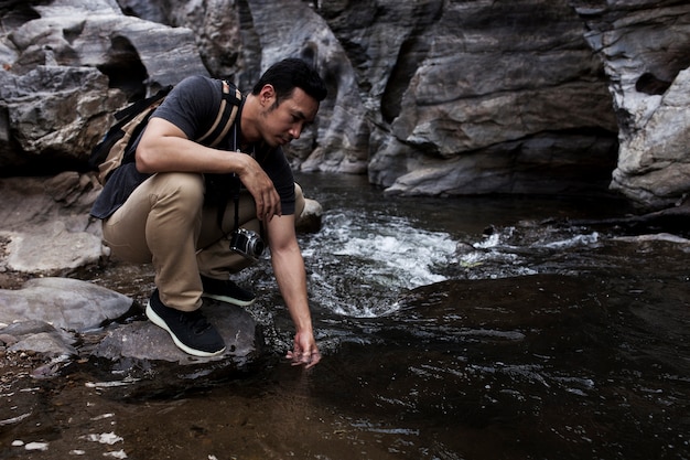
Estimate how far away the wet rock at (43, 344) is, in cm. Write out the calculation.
Opposite edges: (9, 347), (76, 351)
Physical size ≈ 32.5 cm
Size in the image = √((76 - 9)² + (351 - 347)²) = 67 px
Focal length ≈ 540 px
Distance = focal length × physical size / size in the image = 540 × 32.5 / 67 = 261.9 cm
